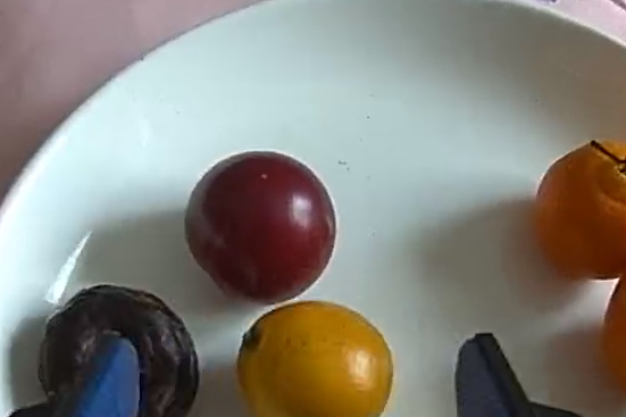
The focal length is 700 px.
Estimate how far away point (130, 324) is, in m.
0.162
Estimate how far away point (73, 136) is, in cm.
18.6
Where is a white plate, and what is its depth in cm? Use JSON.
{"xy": [408, 60], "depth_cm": 22.5}
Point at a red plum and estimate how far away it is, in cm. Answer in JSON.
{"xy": [260, 225], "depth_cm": 17.0}
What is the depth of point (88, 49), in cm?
24.1
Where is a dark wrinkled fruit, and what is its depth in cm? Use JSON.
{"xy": [165, 357], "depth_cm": 16.1}
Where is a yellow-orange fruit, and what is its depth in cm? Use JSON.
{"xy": [314, 375], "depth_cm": 14.8}
